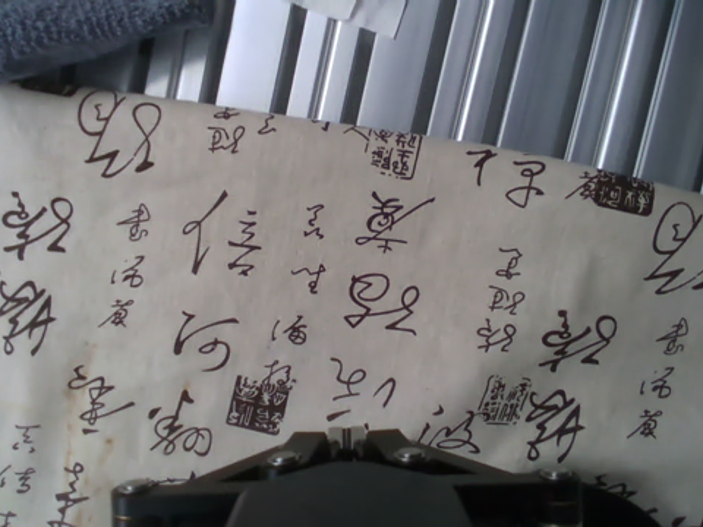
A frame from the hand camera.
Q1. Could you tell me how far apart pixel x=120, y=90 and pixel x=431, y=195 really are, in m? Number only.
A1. 0.181

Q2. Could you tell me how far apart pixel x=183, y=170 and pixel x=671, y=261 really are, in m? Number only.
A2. 0.266

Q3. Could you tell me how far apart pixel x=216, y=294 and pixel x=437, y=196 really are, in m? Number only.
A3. 0.135

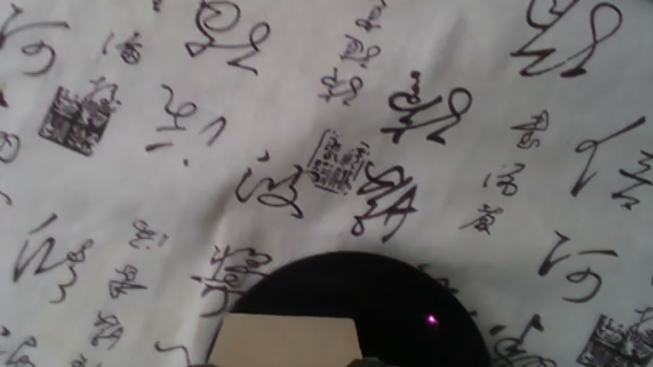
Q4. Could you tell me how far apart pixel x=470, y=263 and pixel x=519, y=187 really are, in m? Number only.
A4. 0.047

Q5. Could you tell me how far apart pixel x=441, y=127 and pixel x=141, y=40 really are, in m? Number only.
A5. 0.160

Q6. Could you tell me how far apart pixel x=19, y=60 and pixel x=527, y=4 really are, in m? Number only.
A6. 0.256

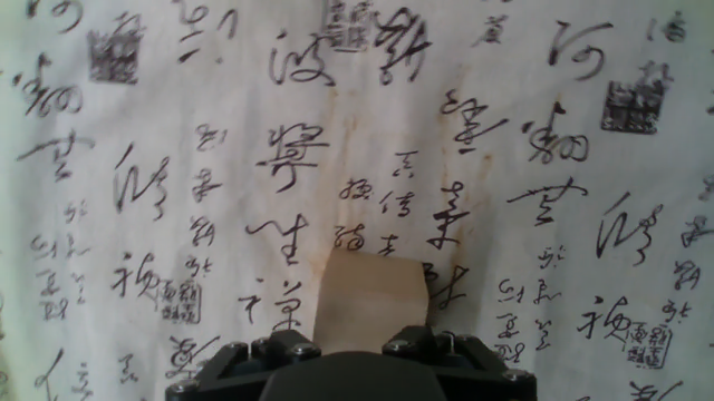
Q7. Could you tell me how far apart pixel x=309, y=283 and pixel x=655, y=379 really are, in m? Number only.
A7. 0.234

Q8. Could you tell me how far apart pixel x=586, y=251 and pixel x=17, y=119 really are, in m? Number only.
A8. 0.361

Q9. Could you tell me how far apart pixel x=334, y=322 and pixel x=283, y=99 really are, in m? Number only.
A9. 0.134

